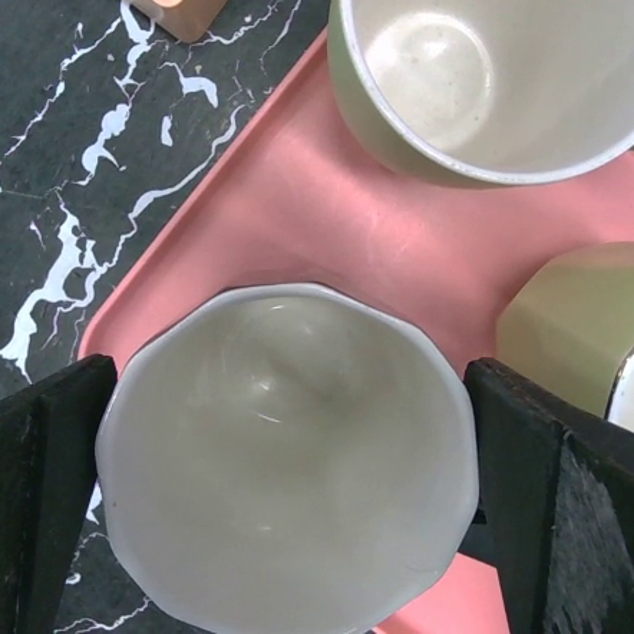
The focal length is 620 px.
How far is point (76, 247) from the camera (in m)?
0.238
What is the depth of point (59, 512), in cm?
11.4
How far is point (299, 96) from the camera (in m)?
0.231
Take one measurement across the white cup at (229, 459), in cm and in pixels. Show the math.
Actual size ≈ 7.6 cm
Endpoints: (96, 459), (475, 459)
Size in pixels = 475 − 96 = 379 px
